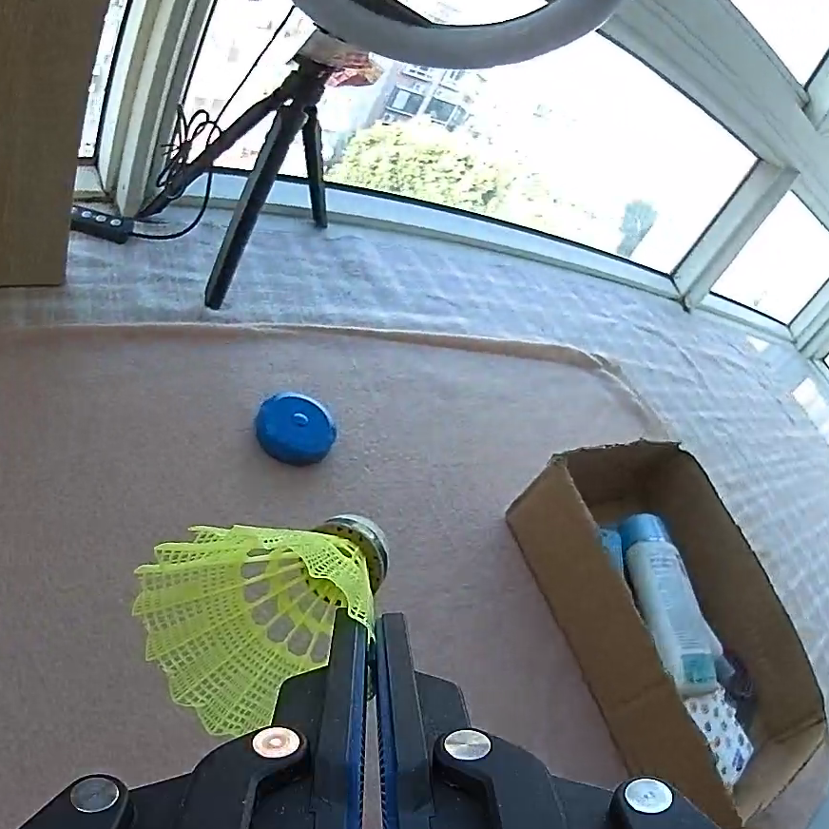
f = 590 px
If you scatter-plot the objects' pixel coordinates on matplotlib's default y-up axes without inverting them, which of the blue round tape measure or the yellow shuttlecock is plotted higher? The yellow shuttlecock
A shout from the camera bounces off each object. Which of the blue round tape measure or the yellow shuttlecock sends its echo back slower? The blue round tape measure
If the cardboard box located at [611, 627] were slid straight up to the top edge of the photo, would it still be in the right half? Yes
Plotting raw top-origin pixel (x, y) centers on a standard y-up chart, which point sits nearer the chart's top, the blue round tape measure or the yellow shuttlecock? The yellow shuttlecock
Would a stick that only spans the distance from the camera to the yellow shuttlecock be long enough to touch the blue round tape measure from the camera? No
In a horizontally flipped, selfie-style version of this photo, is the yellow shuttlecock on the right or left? Right
